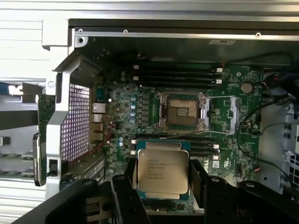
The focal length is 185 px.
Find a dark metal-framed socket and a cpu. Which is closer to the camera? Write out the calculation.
Dark metal-framed socket: at (181, 111), depth ≈ 34.2 cm
Cpu: at (162, 170), depth ≈ 13.6 cm
Comparison: 13.6 < 34.2
Closer to the camera: cpu
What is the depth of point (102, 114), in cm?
33.3
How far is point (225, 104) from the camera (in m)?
0.342
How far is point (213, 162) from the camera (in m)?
0.346
